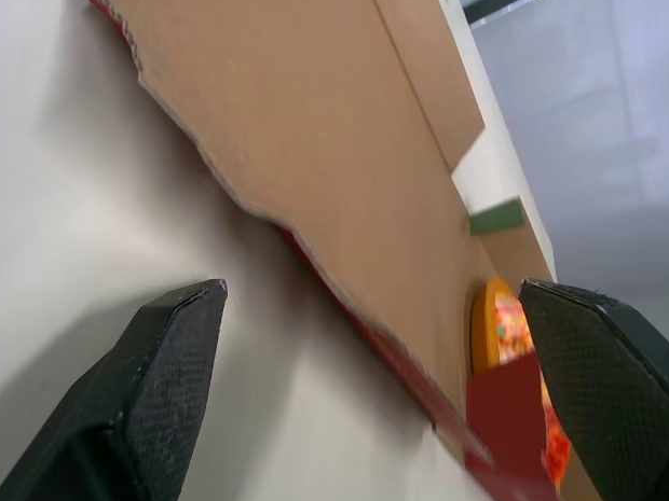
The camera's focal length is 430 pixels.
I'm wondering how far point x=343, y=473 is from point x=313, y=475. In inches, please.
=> 0.6 in.
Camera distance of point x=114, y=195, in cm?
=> 9.0 cm.
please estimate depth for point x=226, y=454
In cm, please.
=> 9.6 cm.
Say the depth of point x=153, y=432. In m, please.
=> 0.061 m.
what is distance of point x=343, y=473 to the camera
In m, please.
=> 0.131 m.
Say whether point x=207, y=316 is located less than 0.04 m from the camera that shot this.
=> No.
